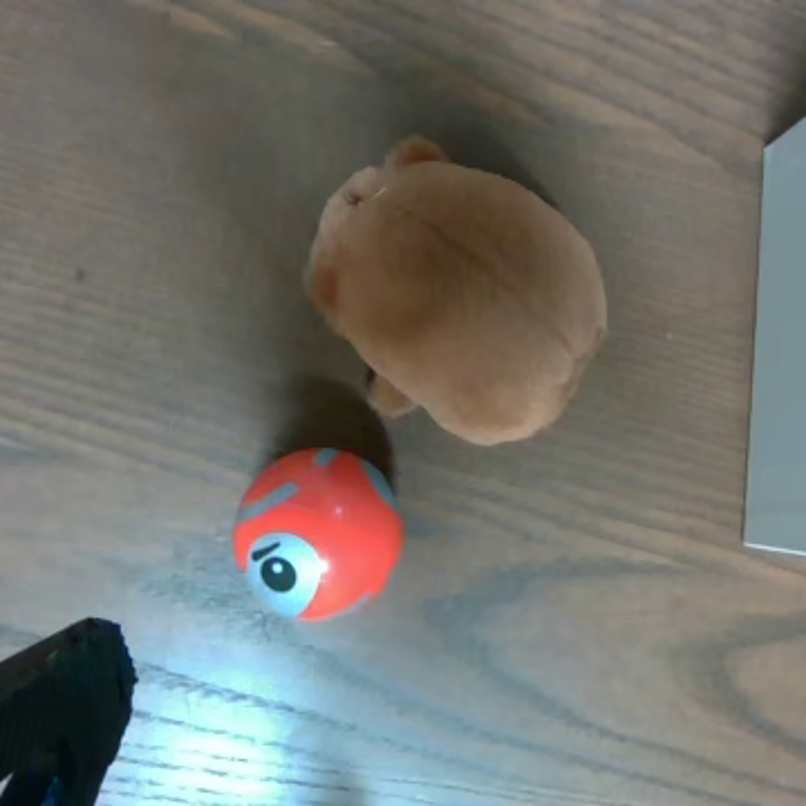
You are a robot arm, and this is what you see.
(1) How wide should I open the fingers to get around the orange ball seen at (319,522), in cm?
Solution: 5.5 centimetres
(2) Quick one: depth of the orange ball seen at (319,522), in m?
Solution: 0.231 metres
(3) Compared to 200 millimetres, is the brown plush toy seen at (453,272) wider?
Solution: no
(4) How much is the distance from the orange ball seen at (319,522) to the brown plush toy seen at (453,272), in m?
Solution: 0.090 metres
